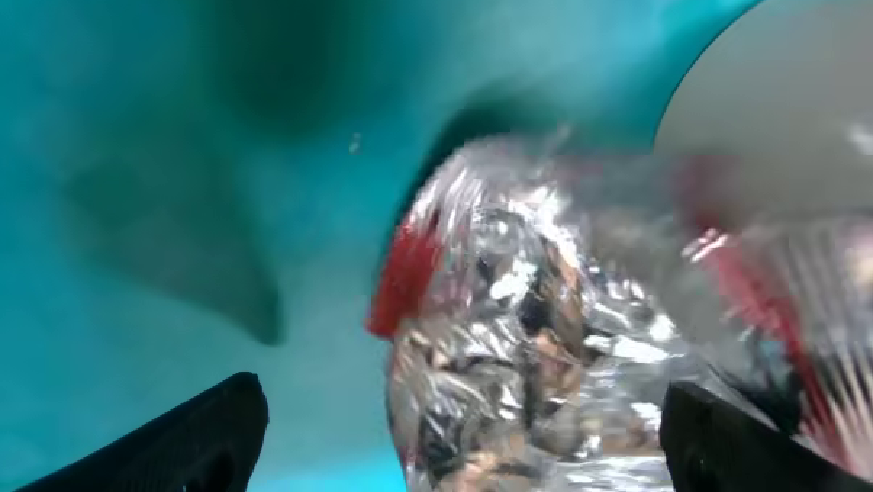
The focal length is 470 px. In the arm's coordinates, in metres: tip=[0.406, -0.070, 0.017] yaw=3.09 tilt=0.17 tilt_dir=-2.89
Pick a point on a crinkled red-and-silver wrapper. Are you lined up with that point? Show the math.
Crinkled red-and-silver wrapper: pixel (537, 331)
Going straight down, the gripper lands at: (461, 394)
Error right in the image ≈ 0.015 m
Error up in the image ≈ 0.013 m
Image right, in the arm's axes = (cos(yaw), sin(yaw)) = (cos(3.09), sin(3.09)) = (-0.999, 0.052)
Image up, in the arm's axes = (-sin(yaw), cos(yaw)) = (-0.052, -0.999)
Move = error right × image right + error up × image up = 0.015 × (-0.999, 0.052) + 0.013 × (-0.052, -0.999) = (-0.016, -0.012) m
Target = tip + move = (0.406, -0.070) + (-0.016, -0.012) = (0.390, -0.082) m
Length of the move = √((-0.016)² + (-0.012)²) = 0.02000 m
Lined up (within 0.02 m)? 0.02000 ≥ 0.02, so no
